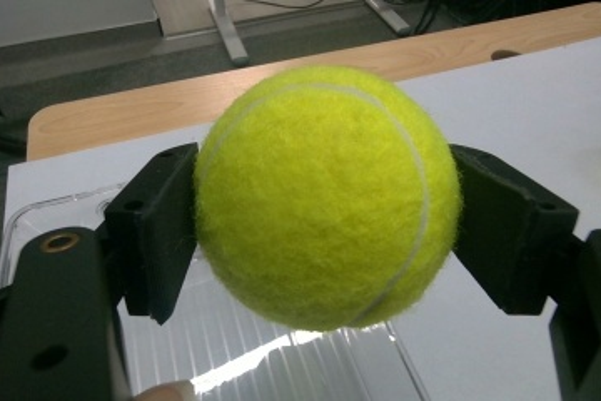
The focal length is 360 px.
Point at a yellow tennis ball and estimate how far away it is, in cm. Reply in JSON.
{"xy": [328, 196], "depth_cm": 7.8}
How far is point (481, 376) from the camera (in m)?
0.214
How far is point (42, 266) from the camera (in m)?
0.066
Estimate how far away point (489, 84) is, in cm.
38.8
